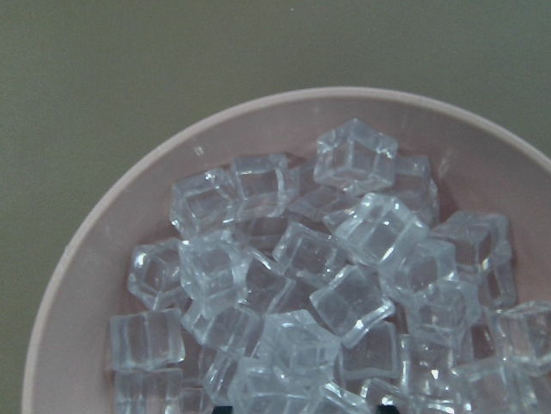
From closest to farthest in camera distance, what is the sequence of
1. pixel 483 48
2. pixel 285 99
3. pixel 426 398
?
1. pixel 285 99
2. pixel 426 398
3. pixel 483 48

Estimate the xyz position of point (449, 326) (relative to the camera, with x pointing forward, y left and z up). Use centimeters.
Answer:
(15.4, -6.7, -4.6)

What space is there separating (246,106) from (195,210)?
4.6cm

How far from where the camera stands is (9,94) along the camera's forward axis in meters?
0.240

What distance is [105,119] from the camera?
0.235 meters

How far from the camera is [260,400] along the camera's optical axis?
0.149m

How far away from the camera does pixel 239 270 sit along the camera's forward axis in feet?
0.506

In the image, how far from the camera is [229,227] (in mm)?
155

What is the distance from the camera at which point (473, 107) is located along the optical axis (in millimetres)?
225

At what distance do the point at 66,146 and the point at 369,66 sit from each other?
7.15 inches

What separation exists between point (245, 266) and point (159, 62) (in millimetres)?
147

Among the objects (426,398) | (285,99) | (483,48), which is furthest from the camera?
(483,48)

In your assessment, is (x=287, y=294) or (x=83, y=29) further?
(x=83, y=29)

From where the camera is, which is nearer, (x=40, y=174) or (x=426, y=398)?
(x=426, y=398)

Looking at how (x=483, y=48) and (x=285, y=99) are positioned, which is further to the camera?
(x=483, y=48)

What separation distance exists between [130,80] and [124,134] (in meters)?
0.033

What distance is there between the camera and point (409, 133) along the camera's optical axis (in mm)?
143

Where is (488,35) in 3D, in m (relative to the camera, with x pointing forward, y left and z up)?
(0.229, -0.121, 0.098)

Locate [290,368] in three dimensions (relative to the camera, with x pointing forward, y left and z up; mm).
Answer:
(151, -6, -61)

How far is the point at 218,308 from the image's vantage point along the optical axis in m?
0.157

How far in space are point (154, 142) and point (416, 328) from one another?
169mm

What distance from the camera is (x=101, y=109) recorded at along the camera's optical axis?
23.6 cm
